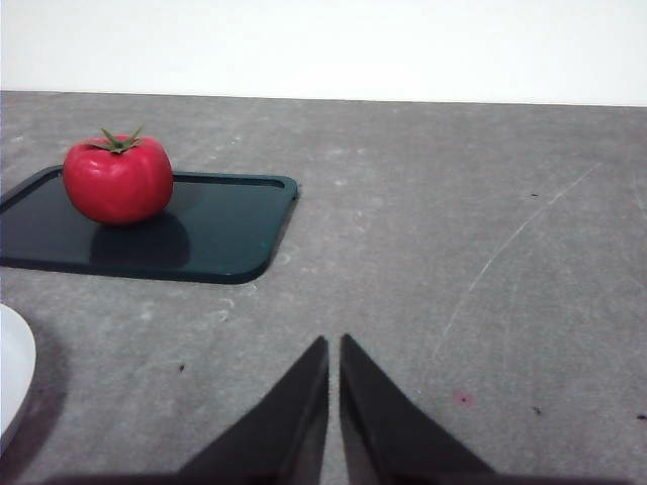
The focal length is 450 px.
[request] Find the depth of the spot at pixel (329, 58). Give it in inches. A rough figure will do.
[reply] 26 in
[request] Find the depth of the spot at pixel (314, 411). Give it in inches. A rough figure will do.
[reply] 4 in
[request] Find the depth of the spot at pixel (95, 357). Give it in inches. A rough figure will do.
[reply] 11 in
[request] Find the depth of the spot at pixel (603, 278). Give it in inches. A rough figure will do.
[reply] 13 in
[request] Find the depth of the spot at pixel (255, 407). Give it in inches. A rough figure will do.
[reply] 3 in
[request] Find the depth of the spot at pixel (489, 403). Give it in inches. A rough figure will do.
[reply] 10 in
